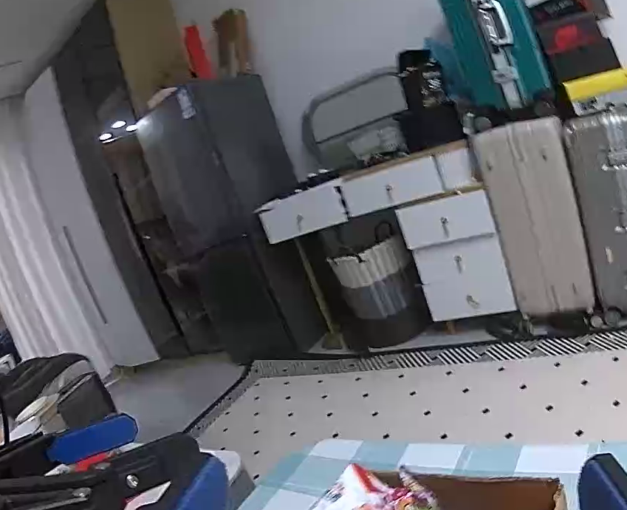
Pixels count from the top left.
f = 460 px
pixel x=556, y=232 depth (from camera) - 4.7 feet.
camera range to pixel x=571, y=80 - 4.5 feet.
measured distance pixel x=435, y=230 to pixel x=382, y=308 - 1.5 feet.
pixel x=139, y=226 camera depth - 9.0 feet.
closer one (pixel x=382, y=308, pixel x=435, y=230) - Pixel x=435, y=230.
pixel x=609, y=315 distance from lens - 4.6 feet.
